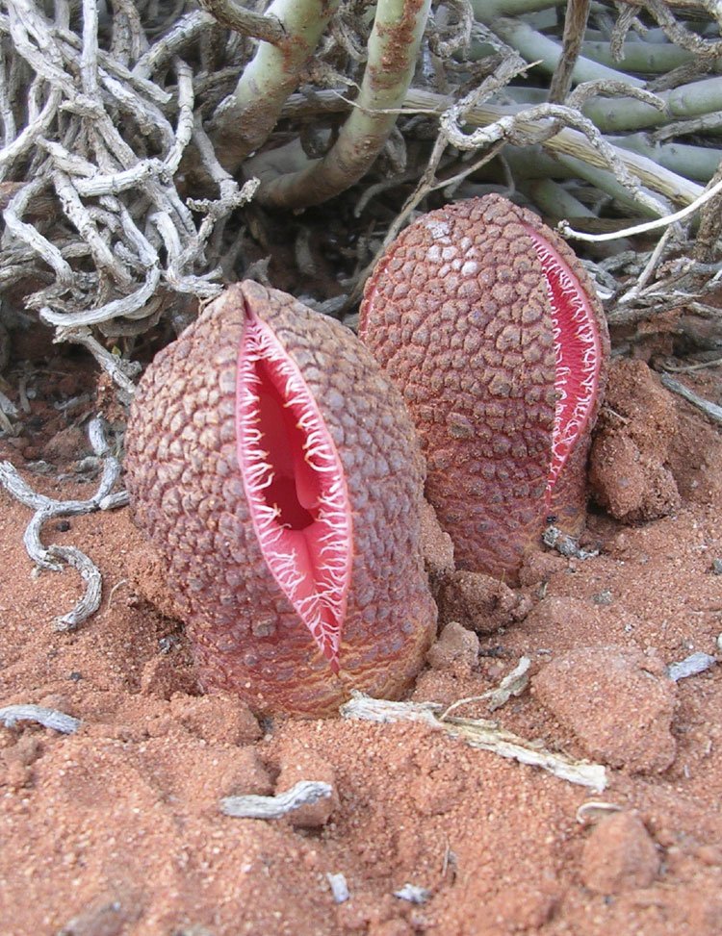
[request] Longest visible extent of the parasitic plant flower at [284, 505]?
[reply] ~8.1 cm
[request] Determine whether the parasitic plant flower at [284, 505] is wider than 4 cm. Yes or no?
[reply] Yes
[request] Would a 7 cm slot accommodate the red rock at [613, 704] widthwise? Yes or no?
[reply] Yes
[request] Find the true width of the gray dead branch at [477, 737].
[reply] ~0.5 cm
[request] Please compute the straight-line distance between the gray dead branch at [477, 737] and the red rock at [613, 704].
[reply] ~2.6 cm
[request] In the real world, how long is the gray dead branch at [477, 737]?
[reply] ~5.0 cm
